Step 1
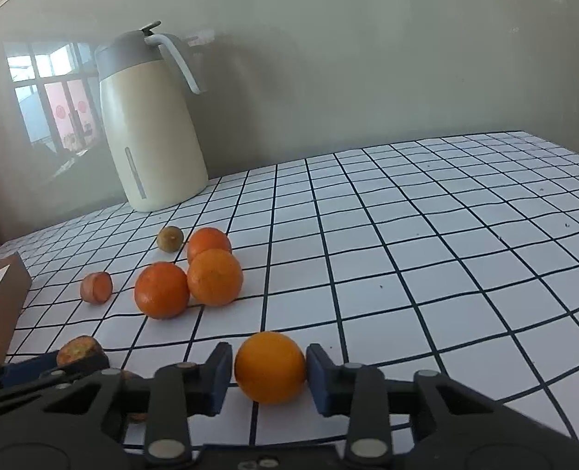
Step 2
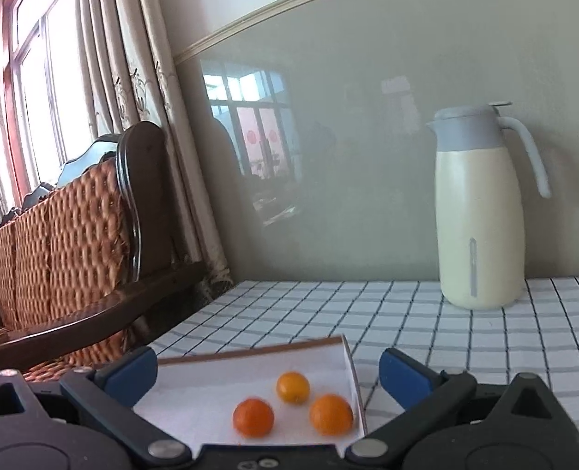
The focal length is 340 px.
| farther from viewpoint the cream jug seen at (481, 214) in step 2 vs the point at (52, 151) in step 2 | the point at (52, 151) in step 2 |
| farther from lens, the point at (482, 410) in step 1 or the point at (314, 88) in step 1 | the point at (314, 88) in step 1 |
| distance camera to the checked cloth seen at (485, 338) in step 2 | 34.9 centimeters |
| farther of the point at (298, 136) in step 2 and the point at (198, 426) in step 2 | the point at (298, 136) in step 2 |
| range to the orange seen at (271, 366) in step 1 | 12.2 centimeters |
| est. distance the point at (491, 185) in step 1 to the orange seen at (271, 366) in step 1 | 32.3 centimeters |
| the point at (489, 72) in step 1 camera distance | 50.1 centimeters |
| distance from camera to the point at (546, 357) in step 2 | 27.9 centimeters |
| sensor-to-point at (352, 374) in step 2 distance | 28.8 centimeters |
